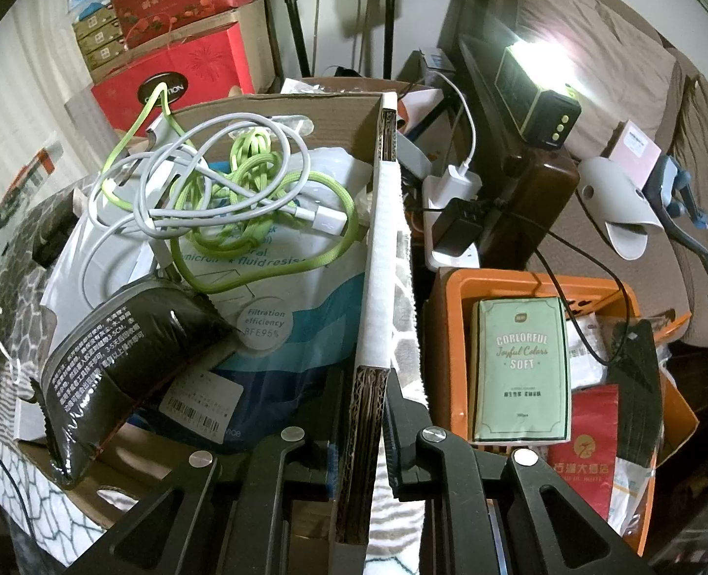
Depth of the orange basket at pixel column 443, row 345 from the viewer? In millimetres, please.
Around 240 millimeters.

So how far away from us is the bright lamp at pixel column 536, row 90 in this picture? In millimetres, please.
228 millimeters.

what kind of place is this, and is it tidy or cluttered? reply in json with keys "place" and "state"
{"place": "home living area with a sofa", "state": "cluttered"}

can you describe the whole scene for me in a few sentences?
an open cardboard box holds coiled grey and green cables, a shiny black packet and a blue and white bag, with black gripper jaws on either side of its wall. to the right is an orange basket with a green pack and a red packet, below a power strip with chargers plugged in. behind that there's a brown sofa with a bright light on its arm, and red boxes are stacked at the top left.

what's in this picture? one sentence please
a robot gripper reaches over the edge of a cardboard box full of cables and packages, with an orange basket of packets next to it and a sofa behind.

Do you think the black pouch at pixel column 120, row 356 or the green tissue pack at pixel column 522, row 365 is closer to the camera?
Going with the black pouch.

